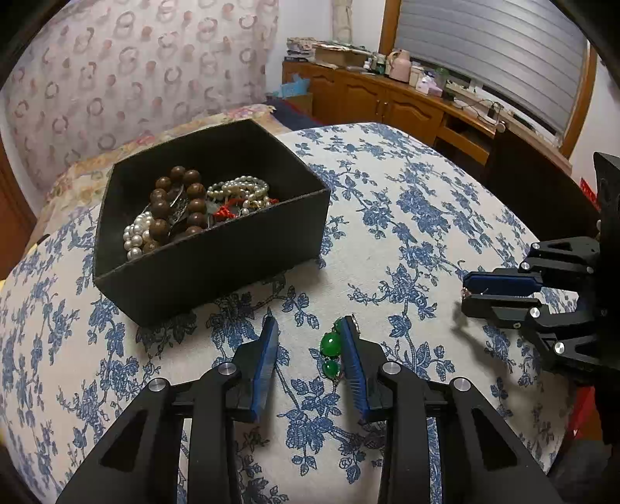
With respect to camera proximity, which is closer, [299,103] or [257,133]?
[257,133]

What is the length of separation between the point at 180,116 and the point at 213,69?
0.466 metres

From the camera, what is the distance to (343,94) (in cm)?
132.0

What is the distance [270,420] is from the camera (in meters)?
0.100

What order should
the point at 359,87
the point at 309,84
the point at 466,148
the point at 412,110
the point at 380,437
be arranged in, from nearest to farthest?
1. the point at 380,437
2. the point at 466,148
3. the point at 412,110
4. the point at 359,87
5. the point at 309,84

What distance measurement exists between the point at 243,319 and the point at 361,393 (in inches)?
3.32

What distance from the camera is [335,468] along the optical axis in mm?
86

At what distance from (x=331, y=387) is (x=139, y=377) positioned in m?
0.111

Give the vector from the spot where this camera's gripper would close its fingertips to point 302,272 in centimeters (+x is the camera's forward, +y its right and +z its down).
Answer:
(2.5, -0.5, -2.9)

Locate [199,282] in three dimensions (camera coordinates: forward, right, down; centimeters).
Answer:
(11.7, -5.9, 1.0)

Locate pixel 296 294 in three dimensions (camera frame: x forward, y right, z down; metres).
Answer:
(0.146, -0.008, 0.019)

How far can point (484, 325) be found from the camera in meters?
0.140

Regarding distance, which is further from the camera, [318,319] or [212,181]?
[212,181]

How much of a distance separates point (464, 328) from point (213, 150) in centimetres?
24.3

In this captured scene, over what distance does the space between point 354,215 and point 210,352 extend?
14.9cm

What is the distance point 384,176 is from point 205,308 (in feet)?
0.711

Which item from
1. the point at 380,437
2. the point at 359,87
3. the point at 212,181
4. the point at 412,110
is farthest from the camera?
the point at 359,87

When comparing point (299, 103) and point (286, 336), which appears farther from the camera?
point (299, 103)

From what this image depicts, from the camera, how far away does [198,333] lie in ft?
0.405

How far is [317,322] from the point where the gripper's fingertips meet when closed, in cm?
0.7

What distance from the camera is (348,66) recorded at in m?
1.194

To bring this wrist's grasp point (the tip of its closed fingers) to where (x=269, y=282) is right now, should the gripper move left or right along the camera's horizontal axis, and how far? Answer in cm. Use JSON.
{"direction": "left", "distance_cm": 2.5}

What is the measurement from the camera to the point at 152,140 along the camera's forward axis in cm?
88.7

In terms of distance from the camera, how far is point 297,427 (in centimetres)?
9.9

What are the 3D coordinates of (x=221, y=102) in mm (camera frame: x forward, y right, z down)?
(1552, -735, -1339)

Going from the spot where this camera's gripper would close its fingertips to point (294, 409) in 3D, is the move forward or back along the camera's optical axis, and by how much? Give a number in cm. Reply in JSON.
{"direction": "back", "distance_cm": 2.6}

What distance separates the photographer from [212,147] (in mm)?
176
